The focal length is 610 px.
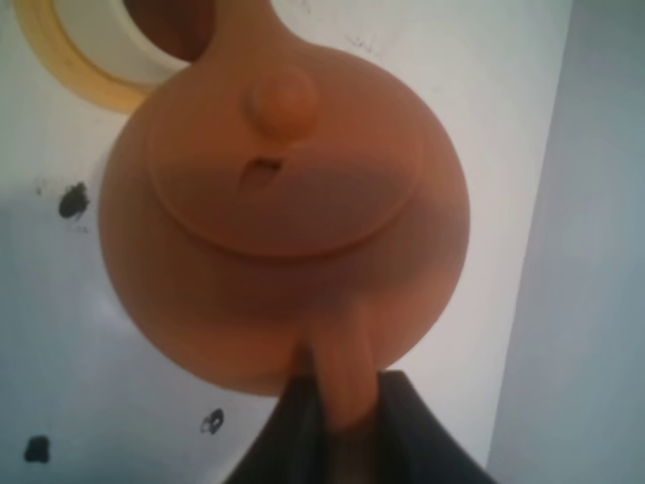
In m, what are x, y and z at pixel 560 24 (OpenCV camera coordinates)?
(0.168, -0.156, 0.442)

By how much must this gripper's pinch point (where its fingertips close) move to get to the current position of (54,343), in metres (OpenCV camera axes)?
(-0.091, 0.003, 0.083)

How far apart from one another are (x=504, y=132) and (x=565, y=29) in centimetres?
11.1

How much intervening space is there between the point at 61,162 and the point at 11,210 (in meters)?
0.021

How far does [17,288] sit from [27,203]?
0.088 ft

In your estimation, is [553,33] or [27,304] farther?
[553,33]

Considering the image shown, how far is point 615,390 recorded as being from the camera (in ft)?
1.388

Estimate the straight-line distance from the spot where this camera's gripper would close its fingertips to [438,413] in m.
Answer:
0.290

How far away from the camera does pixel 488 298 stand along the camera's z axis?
41.8cm

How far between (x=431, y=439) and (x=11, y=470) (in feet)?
0.537

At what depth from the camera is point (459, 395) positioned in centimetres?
40.8

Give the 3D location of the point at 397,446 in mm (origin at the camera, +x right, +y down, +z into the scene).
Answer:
(11, 29, 90)

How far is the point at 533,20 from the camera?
0.413m

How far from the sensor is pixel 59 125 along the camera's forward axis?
19.5 centimetres

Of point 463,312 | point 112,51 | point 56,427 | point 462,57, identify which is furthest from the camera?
point 463,312

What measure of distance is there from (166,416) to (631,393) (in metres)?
0.323

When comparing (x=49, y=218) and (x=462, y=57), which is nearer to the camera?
(x=49, y=218)

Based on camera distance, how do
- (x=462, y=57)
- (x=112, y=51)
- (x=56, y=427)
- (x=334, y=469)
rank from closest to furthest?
(x=334, y=469)
(x=112, y=51)
(x=56, y=427)
(x=462, y=57)

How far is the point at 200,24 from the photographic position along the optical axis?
0.191 metres

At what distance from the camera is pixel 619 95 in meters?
0.467

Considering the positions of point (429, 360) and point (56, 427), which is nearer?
point (56, 427)

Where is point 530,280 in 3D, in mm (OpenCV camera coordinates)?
(152, 27, 456)

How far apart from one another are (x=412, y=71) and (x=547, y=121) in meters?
0.164

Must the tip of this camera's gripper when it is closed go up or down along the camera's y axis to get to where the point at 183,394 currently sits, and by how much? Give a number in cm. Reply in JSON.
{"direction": "down", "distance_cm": 3.0}

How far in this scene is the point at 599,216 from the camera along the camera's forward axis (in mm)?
452

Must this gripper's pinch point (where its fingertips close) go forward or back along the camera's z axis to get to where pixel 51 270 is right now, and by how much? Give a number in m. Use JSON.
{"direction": "forward", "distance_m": 0.079}

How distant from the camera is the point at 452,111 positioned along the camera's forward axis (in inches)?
14.05
